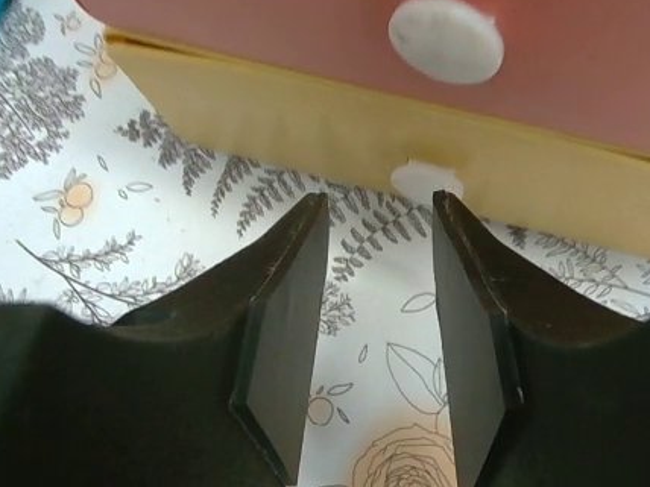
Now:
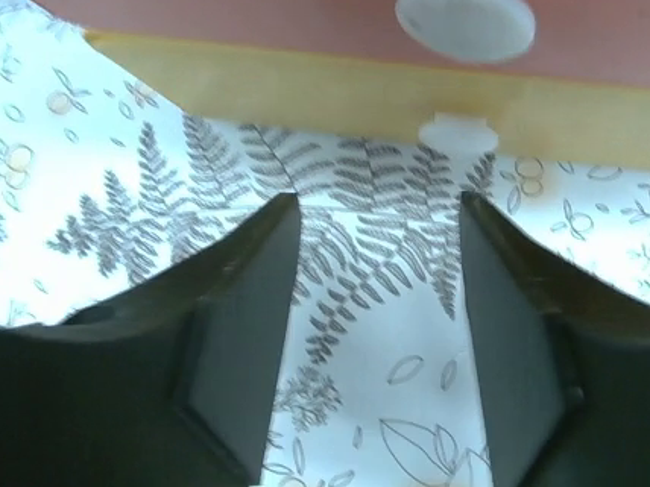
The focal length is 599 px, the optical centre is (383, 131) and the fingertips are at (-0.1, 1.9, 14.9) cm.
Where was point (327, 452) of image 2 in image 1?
[333, 362]
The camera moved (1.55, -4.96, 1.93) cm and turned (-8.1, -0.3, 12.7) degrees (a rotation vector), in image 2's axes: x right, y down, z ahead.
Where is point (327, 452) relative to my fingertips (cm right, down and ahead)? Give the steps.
In image 1: (333, 362)
Lens distortion: small
Without the rotation = (333, 362) rotated by (8.1, 0.3, -12.7) degrees = (379, 274)
Disparity in y = 274 - 452 = -178 px
Pixels from centre = 274 - 131 = 143 px
Depth = (focal length * move down - pixels from centre * move ahead) / disparity = (599 * (-4.96) - 143 * 1.93) / (-178) = (-2971.04 - 275.99) / (-178) = -3247.03 / (-178) = 18.2 cm
Right of the camera = (x - centre x) * depth / focal length = (327 - 383) * 18.2 / 599 = -1.7 cm
Down from the camera = (y - centre y) * depth / focal length = (452 - 131) * 18.2 / 599 = 9.8 cm
From the fingertips = (right, down, depth) - fingertips = (-1.7, 9.8, 18.2) - (-0.1, 1.9, 14.9) = (-1.6, 7.9, 3.3) cm
Is that point where the fingertips would close? no
